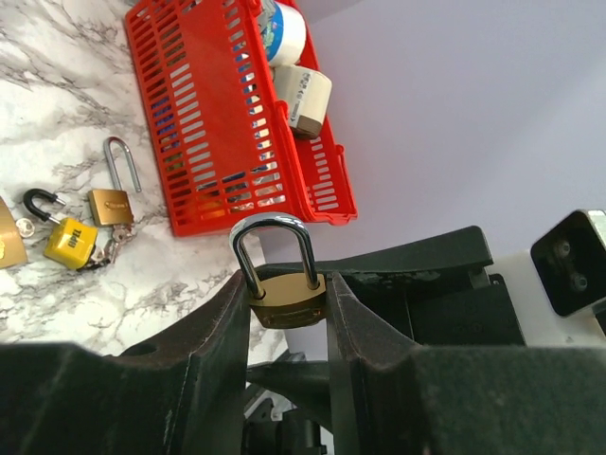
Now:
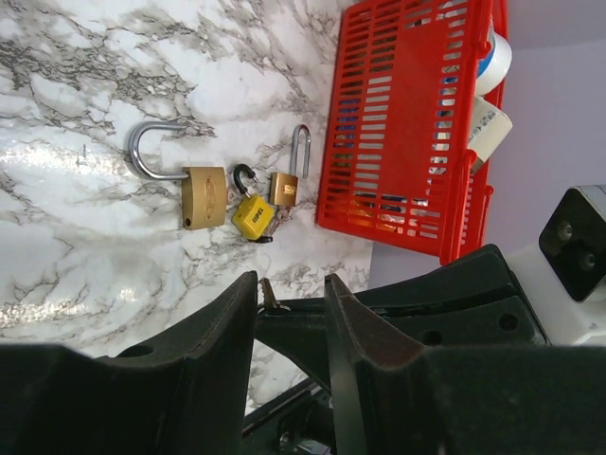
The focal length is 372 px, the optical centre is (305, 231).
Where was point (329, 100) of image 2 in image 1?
[142, 108]
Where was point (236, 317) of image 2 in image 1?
on the gripper
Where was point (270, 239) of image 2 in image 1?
[106, 262]
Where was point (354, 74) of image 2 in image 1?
[155, 74]
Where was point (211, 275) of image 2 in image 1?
[36, 324]
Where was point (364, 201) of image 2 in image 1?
[208, 192]
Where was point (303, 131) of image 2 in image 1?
[116, 144]
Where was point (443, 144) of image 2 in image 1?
[257, 107]
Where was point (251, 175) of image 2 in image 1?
[52, 199]
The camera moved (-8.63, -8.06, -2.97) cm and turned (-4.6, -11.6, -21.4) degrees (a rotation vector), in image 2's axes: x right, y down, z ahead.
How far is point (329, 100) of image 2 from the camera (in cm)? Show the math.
Match in image 1: (142, 108)
Lens distortion: small
Corrected for the turn = (142, 108) rotated by (4.6, 11.6, 21.4) degrees = (279, 45)
Parallax in y = 45 − 100 = -55 px
Pixels from centre = 45 − 231 = -186 px
Depth = (focal length × move down − pixels from centre × move ahead) / parallax = (372 × (-8.06) − (-186) × (-2.97)) / (-55) = (-2998.32 − 552.42) / (-55) = -3550.74 / (-55) = 64.6 cm
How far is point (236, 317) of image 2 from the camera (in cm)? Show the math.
Match in image 1: it moves with the camera, so can't triangulate
Depth by eye ≈ 10.5 cm
